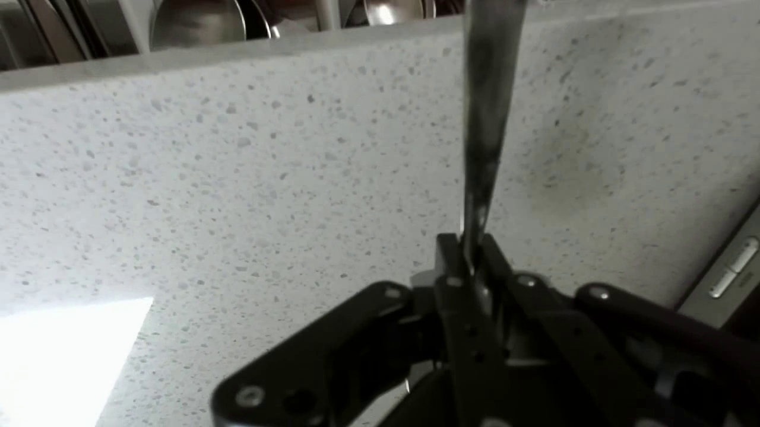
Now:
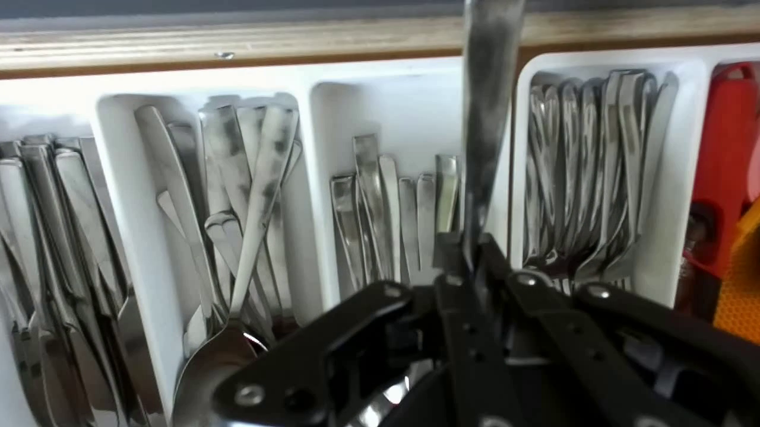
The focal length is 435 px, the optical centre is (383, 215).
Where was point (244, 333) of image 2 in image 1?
out of view
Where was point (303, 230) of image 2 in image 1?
out of view
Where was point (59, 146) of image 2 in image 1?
out of view
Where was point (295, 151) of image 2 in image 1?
out of view
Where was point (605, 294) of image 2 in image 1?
on the gripper
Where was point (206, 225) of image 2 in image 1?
out of view
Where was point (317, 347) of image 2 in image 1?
on the gripper
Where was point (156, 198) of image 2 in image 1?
out of view
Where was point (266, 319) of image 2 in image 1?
out of view
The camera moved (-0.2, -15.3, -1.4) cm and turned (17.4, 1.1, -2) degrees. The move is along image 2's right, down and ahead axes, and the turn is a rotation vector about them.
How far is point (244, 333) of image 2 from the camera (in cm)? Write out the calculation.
Same point in image 1: out of view, so can't triangulate
Estimated depth ≈ 31.4 cm
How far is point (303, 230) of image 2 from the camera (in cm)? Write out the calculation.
Same point in image 1: out of view, so can't triangulate
Estimated depth ≈ 31.1 cm
